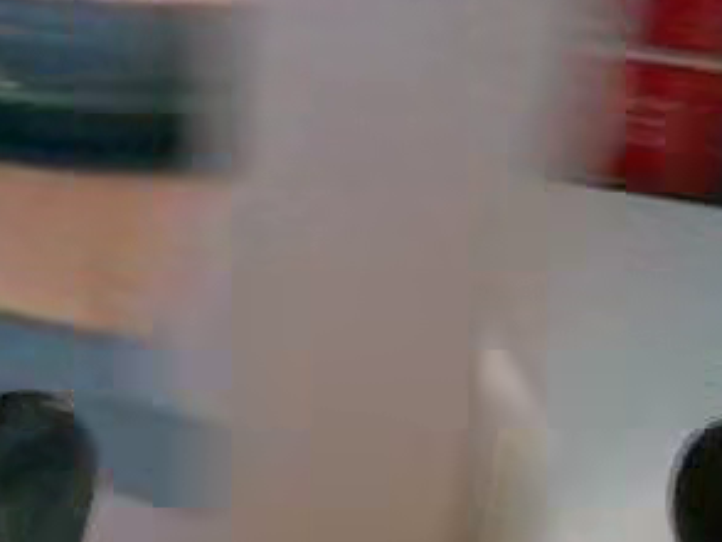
> Estimate depth: the white pillar at (385, 291).
The depth is 28.2 centimeters.
> What distance separates the spot at (284, 205) from the camera?
Estimated at 27.9 centimeters.
> Which one is more distant from the lens: the spot at (346, 533) or the spot at (425, 232)?
It would be the spot at (346, 533).
> Depth of the spot at (353, 279) from the viewer?
28.3 centimeters or so.
> How far into the scene is the spot at (395, 284), counting from the camera?
Depth: 28.1 centimeters.
> Please estimate how far the spot at (395, 284) lies from the white pillar at (385, 291).
Just about 0.4 centimeters.
> Depth to the spot at (474, 237), please.
Its depth is about 27.1 centimeters.
